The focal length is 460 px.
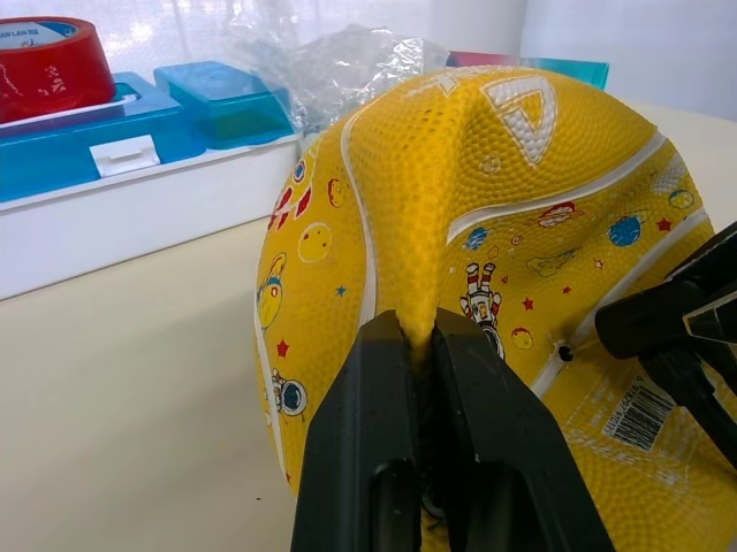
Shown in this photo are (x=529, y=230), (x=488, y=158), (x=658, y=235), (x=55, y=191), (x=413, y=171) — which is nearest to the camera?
(x=413, y=171)

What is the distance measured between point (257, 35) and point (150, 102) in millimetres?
169

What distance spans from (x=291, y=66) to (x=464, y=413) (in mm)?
342

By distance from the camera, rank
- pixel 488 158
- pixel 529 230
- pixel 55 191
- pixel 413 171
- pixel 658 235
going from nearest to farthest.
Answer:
pixel 413 171
pixel 488 158
pixel 529 230
pixel 658 235
pixel 55 191

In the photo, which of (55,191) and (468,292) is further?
(55,191)

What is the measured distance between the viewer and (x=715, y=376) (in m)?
0.132

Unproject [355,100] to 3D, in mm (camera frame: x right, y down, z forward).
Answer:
(-10, -132, 340)

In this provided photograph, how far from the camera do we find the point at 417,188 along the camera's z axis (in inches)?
3.44

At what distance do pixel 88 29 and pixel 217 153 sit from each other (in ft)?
0.457

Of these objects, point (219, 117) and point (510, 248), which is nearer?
point (510, 248)

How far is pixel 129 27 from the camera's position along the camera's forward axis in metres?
0.518

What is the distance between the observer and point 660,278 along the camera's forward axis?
163mm

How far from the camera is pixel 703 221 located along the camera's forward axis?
0.528 ft

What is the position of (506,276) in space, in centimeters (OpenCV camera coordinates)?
(4.3, 0.0, 14.3)

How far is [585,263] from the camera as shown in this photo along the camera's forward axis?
161mm

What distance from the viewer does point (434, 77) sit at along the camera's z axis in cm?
10.7

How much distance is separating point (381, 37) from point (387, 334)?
0.375m

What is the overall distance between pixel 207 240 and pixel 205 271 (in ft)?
0.137

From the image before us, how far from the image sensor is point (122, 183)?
30.0cm

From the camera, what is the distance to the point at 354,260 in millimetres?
108

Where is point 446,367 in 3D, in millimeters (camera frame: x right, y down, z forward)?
(12, 14, 73)

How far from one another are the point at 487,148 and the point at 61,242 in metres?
0.294
